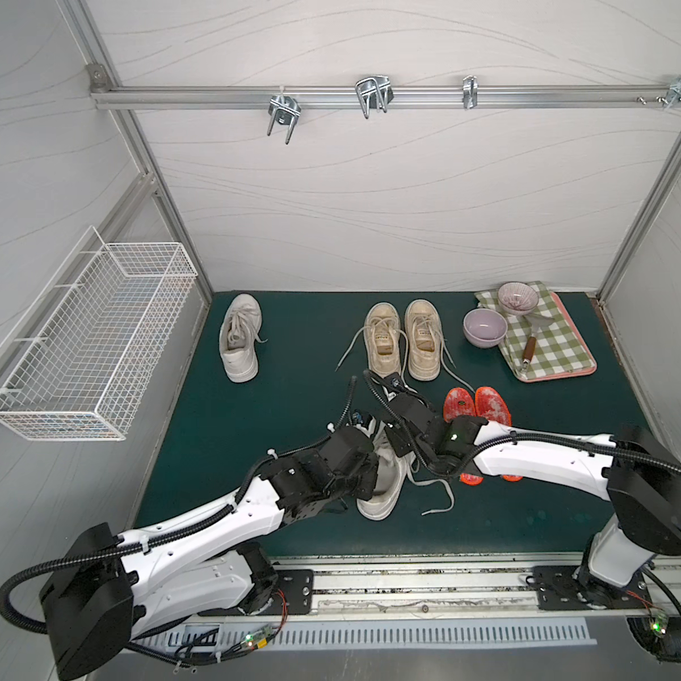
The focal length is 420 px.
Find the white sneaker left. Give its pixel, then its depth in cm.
(240, 327), 103.0 cm
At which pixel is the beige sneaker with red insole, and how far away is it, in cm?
(423, 323), 107.0 cm
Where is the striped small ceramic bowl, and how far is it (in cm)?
(517, 298), 120.1 cm
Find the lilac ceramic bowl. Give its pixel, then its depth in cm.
(483, 327), 112.8 cm
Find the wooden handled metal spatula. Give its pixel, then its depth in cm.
(535, 321), 117.0 cm
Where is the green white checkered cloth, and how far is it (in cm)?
(558, 350), 109.8 cm
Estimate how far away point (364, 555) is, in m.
0.82
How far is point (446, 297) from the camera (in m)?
1.22
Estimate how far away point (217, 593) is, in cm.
58.3
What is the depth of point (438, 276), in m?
1.23
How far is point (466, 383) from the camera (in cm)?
104.1
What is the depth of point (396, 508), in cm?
84.3
